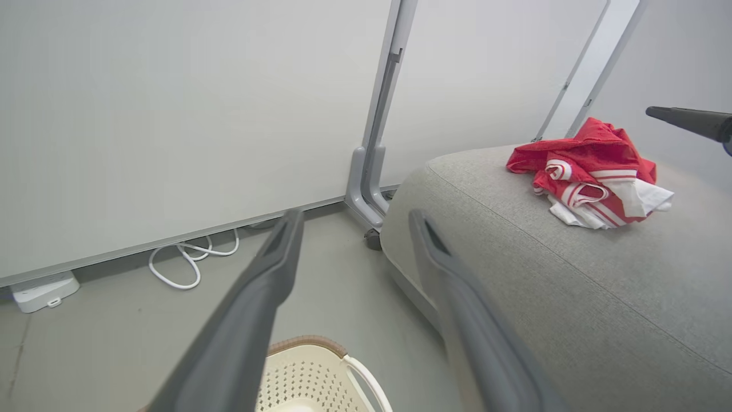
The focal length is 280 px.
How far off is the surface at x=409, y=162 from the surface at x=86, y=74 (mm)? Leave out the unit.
804
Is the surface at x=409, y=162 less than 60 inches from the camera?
Yes
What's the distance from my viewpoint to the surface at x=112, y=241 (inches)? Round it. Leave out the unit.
21
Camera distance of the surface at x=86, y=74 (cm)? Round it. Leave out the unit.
38
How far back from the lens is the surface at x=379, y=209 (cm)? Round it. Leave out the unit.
87
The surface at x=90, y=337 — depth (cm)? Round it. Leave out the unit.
47
